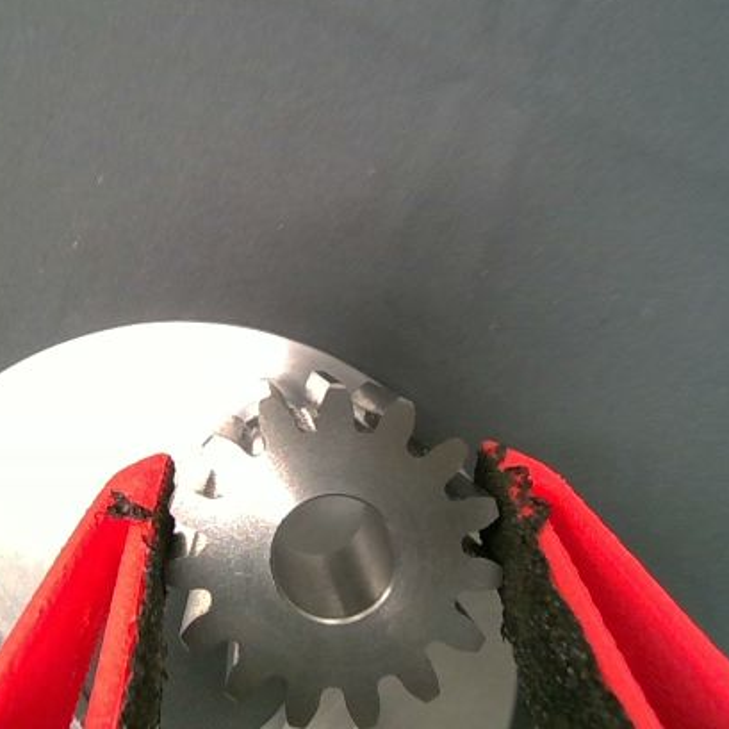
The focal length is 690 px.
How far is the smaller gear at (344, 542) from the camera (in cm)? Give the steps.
Physical size ≈ 3.5 cm
Opposite edges: (230, 692), (413, 453)
Apparent size = √((413 − 230)² + (692 − 453)²) = 301 px
Depth = focal length × physical size ÷ apparent size = 690 × 3.5 ÷ 301 = 8.0 cm
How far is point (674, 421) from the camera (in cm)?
14.6
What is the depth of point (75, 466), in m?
0.131
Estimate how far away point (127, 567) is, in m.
0.072
